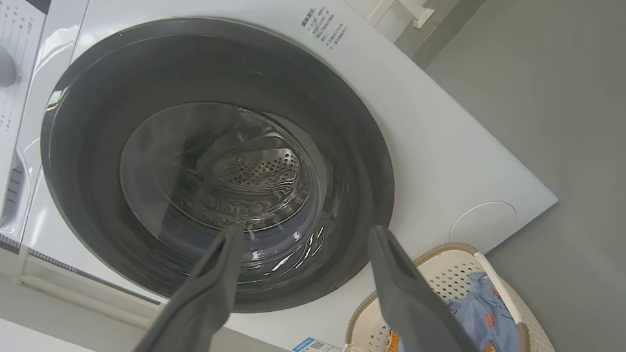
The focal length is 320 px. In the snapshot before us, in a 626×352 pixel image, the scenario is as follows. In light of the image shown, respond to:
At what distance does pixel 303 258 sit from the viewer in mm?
521

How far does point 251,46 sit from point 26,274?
1.873m

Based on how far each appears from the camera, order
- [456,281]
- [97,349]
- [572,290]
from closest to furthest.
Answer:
[572,290] < [456,281] < [97,349]

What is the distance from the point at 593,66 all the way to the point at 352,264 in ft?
1.956

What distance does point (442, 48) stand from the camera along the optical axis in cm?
116.3

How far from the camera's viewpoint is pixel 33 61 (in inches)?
14.72

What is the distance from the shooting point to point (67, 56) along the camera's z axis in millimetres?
373

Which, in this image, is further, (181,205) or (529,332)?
(181,205)

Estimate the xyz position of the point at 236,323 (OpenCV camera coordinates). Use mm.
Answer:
(-162, 311, 637)

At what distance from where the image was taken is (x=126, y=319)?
1.715m

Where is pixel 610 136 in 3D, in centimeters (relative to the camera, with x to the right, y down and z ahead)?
(48.3, -6.4, 53.3)

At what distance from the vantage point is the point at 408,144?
17.85 inches

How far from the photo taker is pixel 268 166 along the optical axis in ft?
1.648

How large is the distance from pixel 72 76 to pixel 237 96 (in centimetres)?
17.8

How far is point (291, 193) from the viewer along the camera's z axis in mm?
530

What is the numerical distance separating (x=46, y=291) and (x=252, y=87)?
180.4 cm

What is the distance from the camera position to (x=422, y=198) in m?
0.499

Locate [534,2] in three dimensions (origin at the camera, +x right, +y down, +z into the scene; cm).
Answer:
(57.9, -45.4, 88.9)

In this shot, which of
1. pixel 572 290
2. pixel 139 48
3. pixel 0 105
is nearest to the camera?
pixel 139 48

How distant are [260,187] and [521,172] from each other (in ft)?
1.313

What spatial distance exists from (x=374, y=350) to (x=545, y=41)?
0.788 m

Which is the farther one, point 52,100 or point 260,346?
point 260,346

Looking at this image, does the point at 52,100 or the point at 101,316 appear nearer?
the point at 52,100
